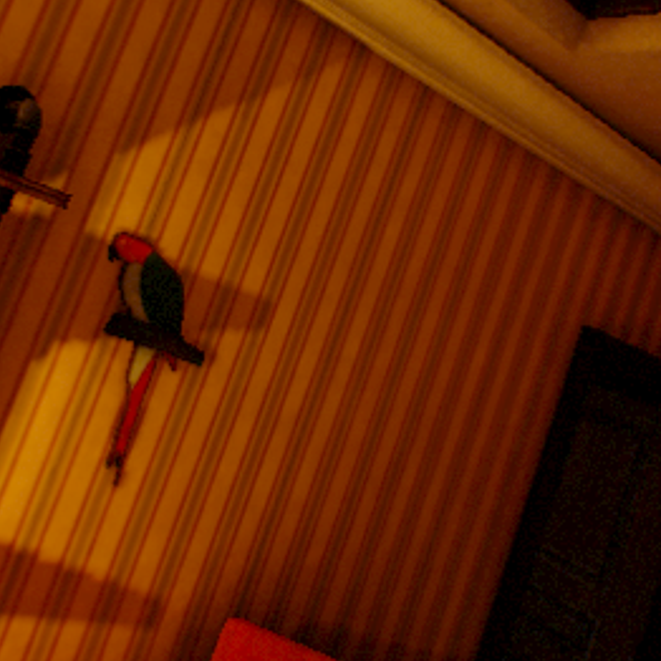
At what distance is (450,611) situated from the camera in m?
3.49

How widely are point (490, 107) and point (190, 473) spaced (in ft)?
5.41

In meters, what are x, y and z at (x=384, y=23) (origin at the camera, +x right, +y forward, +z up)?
(0.18, 2.52, 1.01)

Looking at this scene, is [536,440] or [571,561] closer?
[536,440]

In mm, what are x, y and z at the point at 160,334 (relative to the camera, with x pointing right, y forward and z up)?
(-497, 2339, 5)

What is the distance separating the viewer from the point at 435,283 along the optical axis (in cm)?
302

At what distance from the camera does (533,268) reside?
131 inches

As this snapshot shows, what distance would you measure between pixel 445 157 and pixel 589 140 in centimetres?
72

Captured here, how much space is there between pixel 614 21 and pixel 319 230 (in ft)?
3.80

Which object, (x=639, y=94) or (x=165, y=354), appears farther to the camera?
(x=639, y=94)

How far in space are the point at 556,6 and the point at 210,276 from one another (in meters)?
1.40

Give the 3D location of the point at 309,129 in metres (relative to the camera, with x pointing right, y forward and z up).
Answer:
(-0.07, 2.51, 0.65)

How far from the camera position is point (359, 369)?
2.89 meters

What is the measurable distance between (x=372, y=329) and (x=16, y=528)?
1.29 m

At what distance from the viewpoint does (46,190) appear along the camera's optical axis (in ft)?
5.57

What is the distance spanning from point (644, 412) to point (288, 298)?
9.47 ft

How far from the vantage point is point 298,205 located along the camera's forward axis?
8.40ft

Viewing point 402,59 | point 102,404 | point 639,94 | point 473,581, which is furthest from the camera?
point 473,581

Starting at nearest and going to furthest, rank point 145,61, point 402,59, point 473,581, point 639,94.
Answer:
point 145,61, point 402,59, point 639,94, point 473,581

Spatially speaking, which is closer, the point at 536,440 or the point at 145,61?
the point at 145,61

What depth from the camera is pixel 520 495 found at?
3.61m

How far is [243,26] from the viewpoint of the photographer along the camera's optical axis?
2.28 meters

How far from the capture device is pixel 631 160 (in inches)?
133
